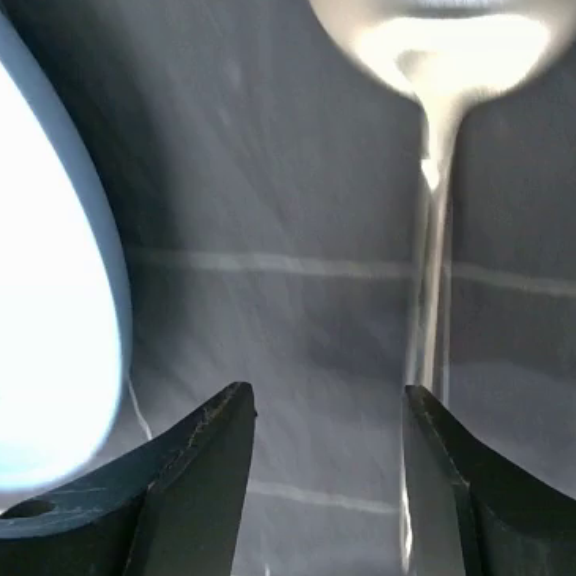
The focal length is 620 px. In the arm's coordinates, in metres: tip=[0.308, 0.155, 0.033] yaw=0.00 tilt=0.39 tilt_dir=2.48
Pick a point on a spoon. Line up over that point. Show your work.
Spoon: pixel (453, 24)
Where the gripper would land: (349, 353)
Offset right in the image ≈ 0.020 m
Offset up in the image ≈ 0.082 m
Image right, in the arm's axes = (cos(yaw), sin(yaw)) = (cos(0.00), sin(0.00)) = (1.000, 0.000)
Image up, in the arm's axes = (-sin(yaw), cos(yaw)) = (0.000, 1.000)
Move = offset right × image right + offset up × image up = 0.020 × (1.000, 0.000) + 0.082 × (0.000, 1.000) = (0.020, 0.082) m
Goal = tip + move = (0.308, 0.155) + (0.020, 0.082) = (0.328, 0.237) m
Length of the move = √(0.020² + 0.082²) = 0.084 m
Lined up before the move (within 0.02 m)? 0.084 ≥ 0.02, so no
